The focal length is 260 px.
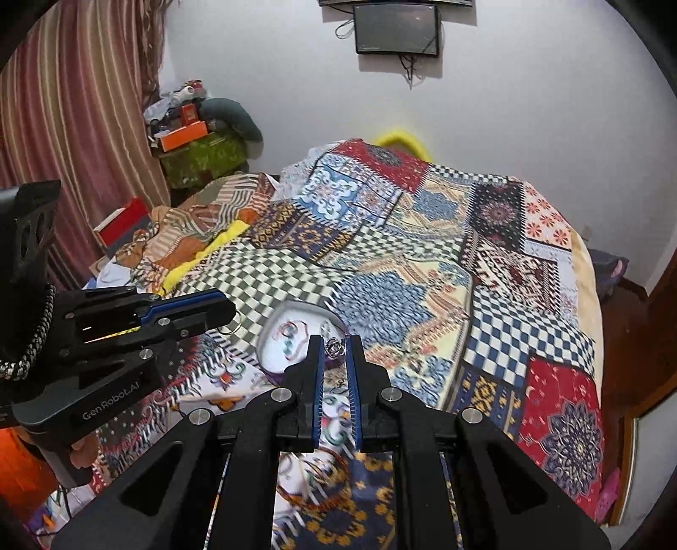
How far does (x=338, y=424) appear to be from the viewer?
0.20 metres

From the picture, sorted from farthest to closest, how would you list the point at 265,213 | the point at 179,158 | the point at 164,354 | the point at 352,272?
the point at 179,158
the point at 265,213
the point at 352,272
the point at 164,354

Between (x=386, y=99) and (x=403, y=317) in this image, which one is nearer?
(x=403, y=317)

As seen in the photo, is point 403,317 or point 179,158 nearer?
point 403,317

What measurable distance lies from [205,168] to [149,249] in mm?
842

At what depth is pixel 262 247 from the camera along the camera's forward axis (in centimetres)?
48.4

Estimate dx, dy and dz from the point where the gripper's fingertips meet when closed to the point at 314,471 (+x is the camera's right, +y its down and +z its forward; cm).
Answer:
(-1.4, 11.6, 3.7)

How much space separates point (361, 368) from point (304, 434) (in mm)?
35

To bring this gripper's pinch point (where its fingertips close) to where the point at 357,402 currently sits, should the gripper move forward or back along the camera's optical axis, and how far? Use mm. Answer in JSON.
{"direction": "back", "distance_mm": 52}

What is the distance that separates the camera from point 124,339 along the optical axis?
3.79 inches

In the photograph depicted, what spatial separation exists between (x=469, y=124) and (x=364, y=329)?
1242 mm

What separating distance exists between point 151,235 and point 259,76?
3.809 ft

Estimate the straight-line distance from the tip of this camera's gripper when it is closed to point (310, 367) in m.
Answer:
0.04

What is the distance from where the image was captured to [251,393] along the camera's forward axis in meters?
0.26

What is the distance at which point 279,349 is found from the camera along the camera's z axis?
0.28 meters

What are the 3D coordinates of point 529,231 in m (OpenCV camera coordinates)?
(0.455, -0.111, 0.459)

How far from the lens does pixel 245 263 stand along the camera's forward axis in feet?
1.33

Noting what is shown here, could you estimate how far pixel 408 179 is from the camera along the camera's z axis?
0.63m

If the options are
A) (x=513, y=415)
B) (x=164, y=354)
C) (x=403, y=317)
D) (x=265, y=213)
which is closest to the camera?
(x=164, y=354)

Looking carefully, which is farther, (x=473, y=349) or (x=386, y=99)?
(x=386, y=99)

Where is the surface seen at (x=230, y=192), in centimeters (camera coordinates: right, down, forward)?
(-42.0, -36.7, 100.5)

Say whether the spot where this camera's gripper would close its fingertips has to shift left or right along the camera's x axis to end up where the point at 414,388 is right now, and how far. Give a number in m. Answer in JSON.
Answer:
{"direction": "right", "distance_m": 0.075}

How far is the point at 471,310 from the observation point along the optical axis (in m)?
0.27

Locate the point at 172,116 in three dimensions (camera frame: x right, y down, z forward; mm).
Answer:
(-937, -971, 1119)

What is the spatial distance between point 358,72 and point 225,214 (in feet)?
3.20

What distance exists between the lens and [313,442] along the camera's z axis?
0.07 m

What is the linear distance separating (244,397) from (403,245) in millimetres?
366
